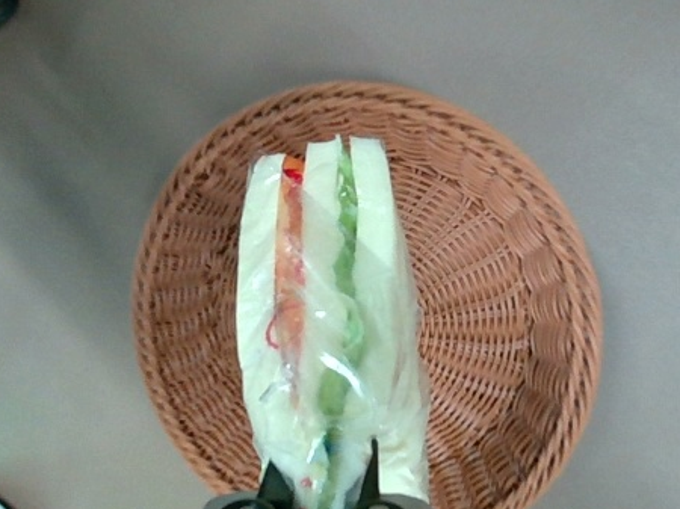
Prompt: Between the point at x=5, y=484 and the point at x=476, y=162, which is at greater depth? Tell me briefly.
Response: That would be the point at x=5, y=484.

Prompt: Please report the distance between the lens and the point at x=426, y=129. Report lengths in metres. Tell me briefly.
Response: Somewhere near 0.328 meters.

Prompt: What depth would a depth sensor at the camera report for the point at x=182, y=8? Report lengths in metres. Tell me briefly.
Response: Roughly 0.415 meters.

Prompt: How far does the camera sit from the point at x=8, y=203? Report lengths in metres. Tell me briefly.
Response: 0.489 meters, roughly.

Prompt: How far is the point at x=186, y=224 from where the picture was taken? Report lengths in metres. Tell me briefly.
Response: Roughly 0.388 meters from the viewpoint.

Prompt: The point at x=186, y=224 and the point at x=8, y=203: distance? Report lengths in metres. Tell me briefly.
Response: About 0.198 meters.

